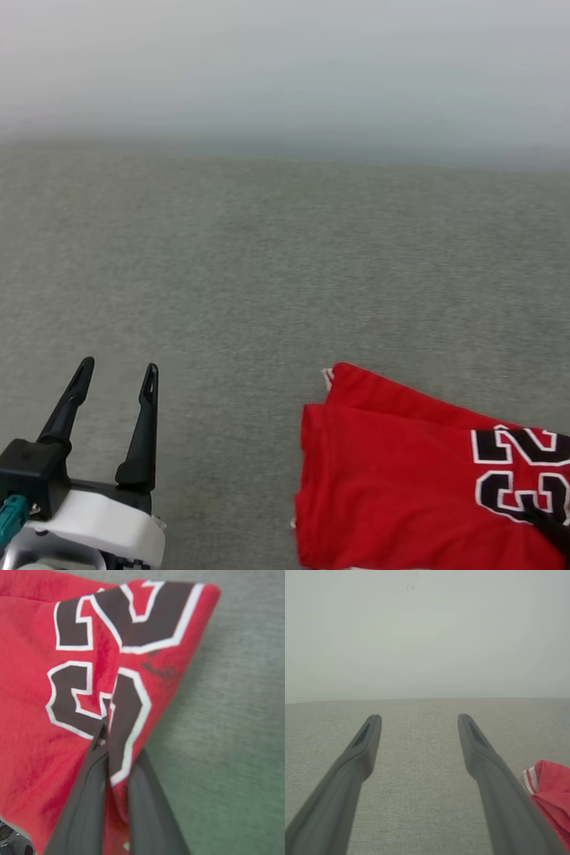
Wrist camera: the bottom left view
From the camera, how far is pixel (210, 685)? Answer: 0.10 metres
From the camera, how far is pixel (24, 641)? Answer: 0.12 metres
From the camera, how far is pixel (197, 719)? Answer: 0.10 metres
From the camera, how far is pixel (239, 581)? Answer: 0.10 metres
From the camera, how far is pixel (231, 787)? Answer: 0.10 metres
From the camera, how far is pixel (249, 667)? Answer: 0.10 metres
